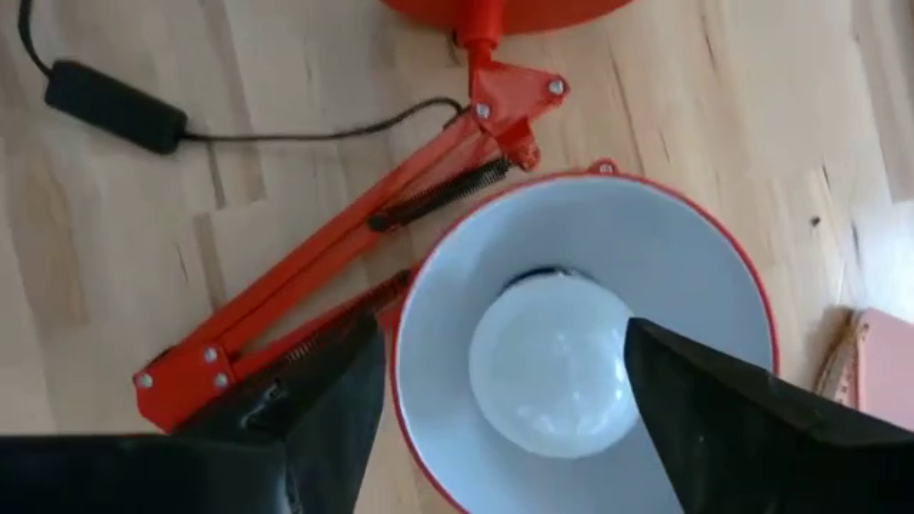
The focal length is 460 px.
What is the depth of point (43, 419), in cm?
24.4
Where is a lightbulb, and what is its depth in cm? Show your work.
Position in the image: (550, 386)
Opposite edges: (545, 276), (558, 457)
Apparent size = √((558 - 545)² + (457 - 276)²) = 181 px
Actual size ≈ 5.9 cm
Distance = focal length · actual size / apparent size = 460 · 5.9 / 181 = 15.0 cm
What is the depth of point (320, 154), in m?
0.264
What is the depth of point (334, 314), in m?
0.228
